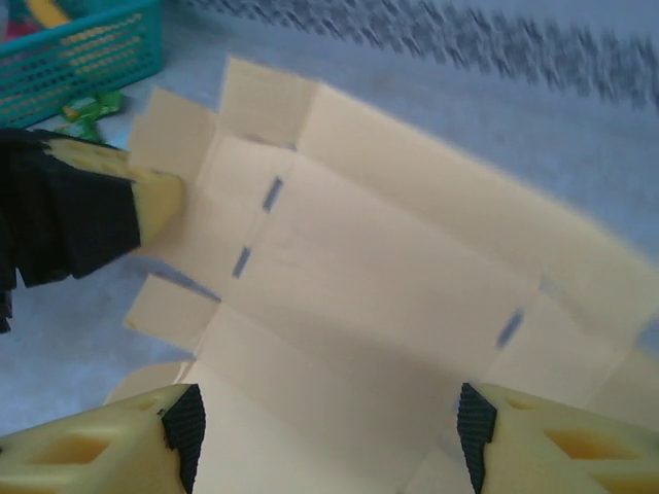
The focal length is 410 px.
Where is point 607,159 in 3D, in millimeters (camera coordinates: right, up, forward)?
(321, 107, 463)

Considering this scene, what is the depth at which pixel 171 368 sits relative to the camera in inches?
12.31

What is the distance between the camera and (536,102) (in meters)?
0.513

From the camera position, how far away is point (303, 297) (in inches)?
9.06

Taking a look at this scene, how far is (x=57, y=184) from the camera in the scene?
0.172 metres

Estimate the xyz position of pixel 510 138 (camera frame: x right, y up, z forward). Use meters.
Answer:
(0.219, 0.137, 0.489)

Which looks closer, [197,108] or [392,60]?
[197,108]

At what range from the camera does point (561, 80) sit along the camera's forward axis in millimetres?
482

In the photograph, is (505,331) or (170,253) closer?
(505,331)

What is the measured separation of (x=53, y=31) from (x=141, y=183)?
0.396 m

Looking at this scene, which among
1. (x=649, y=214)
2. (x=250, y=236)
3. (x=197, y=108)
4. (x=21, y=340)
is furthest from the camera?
(x=649, y=214)

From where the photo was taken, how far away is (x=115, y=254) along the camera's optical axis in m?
0.203

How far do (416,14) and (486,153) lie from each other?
0.663ft

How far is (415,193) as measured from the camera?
0.203 meters

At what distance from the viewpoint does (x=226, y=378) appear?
0.803 feet

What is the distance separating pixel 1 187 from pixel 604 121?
59.0 cm

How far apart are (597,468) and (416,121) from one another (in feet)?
1.640

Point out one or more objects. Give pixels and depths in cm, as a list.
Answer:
- creases [350,355]: 22.5 cm
